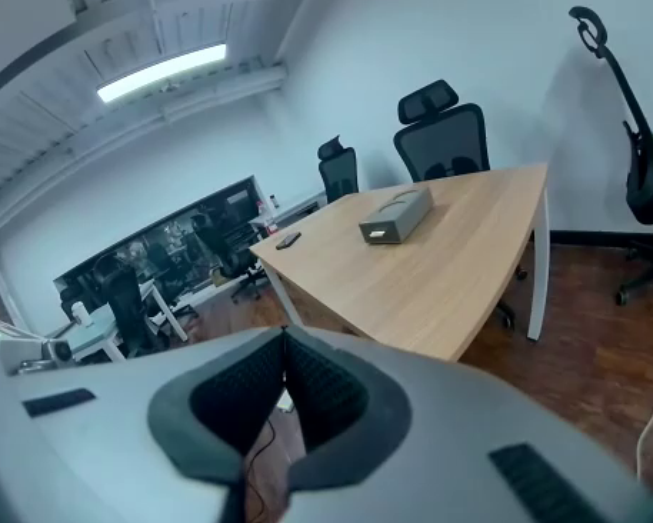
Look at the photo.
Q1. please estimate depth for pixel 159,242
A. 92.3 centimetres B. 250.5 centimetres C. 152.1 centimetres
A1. B

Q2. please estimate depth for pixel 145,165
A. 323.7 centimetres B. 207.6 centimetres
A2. B

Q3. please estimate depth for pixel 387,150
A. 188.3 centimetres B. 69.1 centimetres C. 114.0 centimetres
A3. A

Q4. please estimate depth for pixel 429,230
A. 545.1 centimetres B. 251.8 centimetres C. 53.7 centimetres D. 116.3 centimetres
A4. C

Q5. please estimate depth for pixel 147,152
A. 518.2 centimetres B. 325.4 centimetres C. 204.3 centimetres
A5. C

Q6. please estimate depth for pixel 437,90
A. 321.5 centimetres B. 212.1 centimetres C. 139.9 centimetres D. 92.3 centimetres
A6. D

